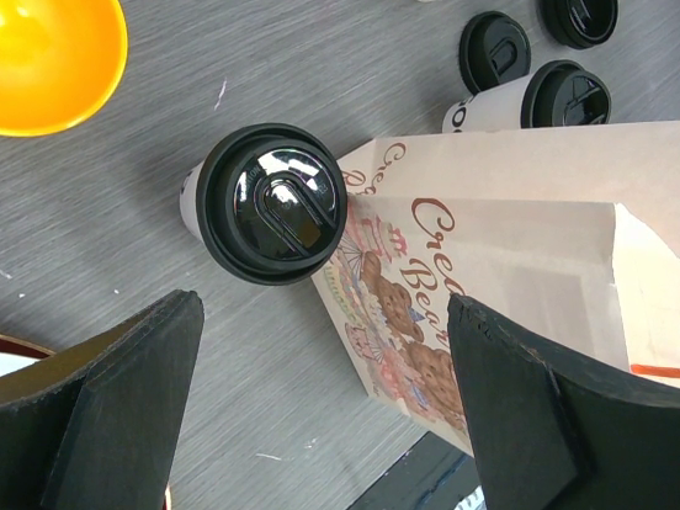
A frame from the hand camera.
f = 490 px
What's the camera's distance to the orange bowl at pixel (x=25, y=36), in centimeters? 27.1 cm
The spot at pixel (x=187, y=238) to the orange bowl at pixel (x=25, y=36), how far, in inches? 6.2 in
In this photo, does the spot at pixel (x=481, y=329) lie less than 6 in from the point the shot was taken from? yep
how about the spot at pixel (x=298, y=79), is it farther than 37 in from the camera nope
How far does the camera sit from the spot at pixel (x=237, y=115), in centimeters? 36.0 cm
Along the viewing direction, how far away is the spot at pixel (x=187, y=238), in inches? 13.8 in
